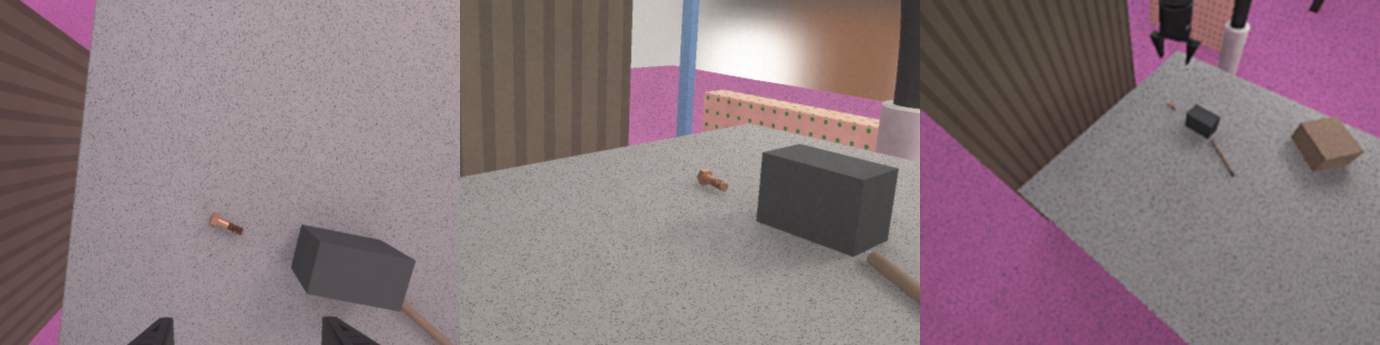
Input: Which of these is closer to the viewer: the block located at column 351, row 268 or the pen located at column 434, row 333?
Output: block
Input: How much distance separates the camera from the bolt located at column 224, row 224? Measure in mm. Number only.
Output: 288
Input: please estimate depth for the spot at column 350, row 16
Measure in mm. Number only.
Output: 285
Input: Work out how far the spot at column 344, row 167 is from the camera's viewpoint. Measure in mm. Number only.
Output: 299
